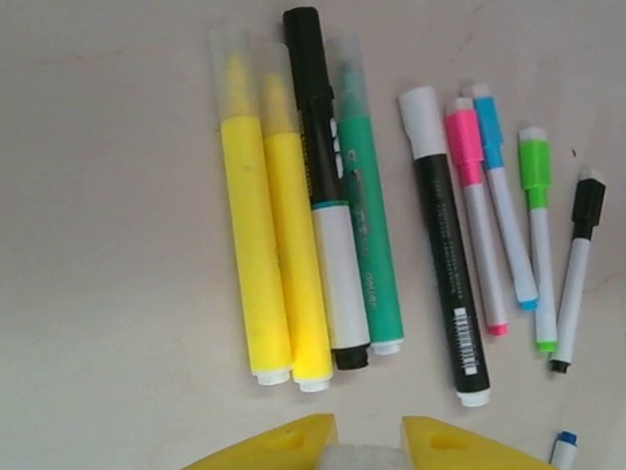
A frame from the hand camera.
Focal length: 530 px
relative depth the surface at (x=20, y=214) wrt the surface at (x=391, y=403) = -4.5 centimetres
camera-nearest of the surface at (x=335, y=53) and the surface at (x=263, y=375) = the surface at (x=263, y=375)
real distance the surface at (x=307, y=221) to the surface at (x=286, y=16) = 8.4 centimetres
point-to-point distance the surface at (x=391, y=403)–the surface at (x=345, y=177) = 9.7 centimetres
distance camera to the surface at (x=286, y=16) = 21.6 centimetres
